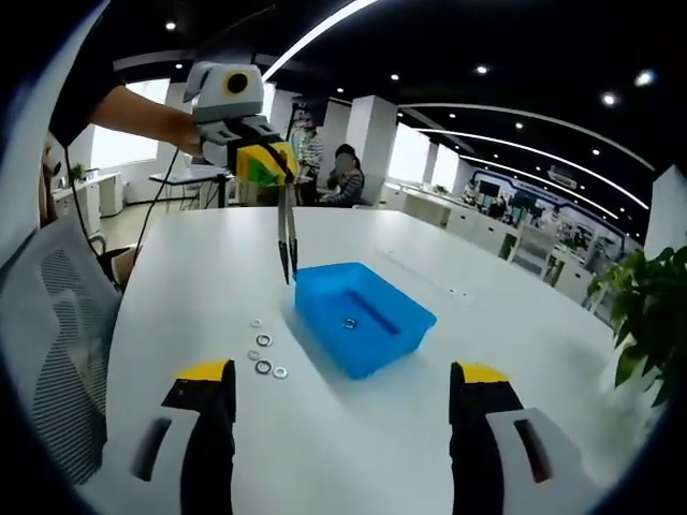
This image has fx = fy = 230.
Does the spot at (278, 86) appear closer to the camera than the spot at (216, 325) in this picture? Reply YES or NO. NO
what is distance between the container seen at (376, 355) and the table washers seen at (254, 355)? approx. 0.13 m
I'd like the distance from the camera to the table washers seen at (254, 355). approx. 0.22 m
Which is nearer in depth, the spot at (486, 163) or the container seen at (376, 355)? the container seen at (376, 355)
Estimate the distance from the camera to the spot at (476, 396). approx. 0.09 m
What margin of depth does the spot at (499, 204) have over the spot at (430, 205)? approx. 1.07 m
